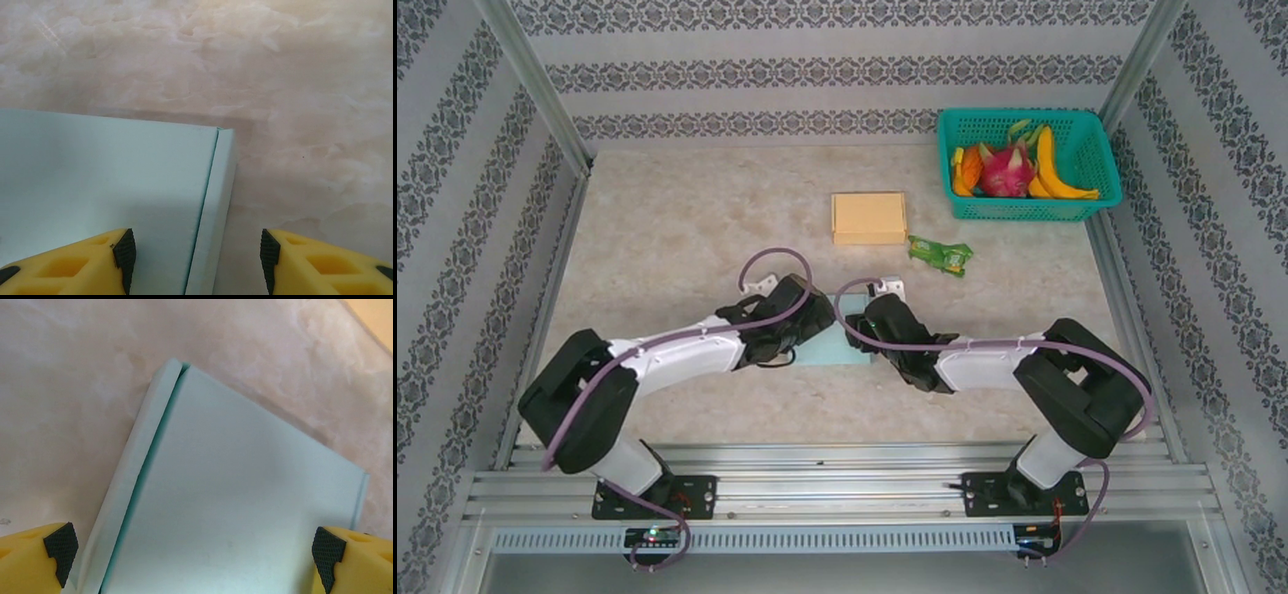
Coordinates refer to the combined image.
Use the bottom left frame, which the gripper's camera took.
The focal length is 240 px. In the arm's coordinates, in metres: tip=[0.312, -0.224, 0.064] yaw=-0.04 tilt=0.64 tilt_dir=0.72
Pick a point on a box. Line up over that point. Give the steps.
Box: at (246, 495)
Spot straight below the gripper: (183, 528)
Error right in the image ≈ 0.032 m
Error up in the image ≈ 0.011 m
Image right, in the arm's axes = (cos(yaw), sin(yaw)) = (cos(-0.04), sin(-0.04)) = (0.999, -0.040)
Image up, in the arm's axes = (-sin(yaw), cos(yaw)) = (0.040, 0.999)
Move = error right × image right + error up × image up = 0.032 × (0.999, -0.040) + 0.011 × (0.040, 0.999) = (0.032, 0.010) m
Target = tip + move = (0.312, -0.224) + (0.032, 0.010) = (0.344, -0.214) m
Length of the move = √(0.032² + 0.010²) = 0.034 m
Lined up before moving (within 0.02 m)? 0.034 ≥ 0.02, so no
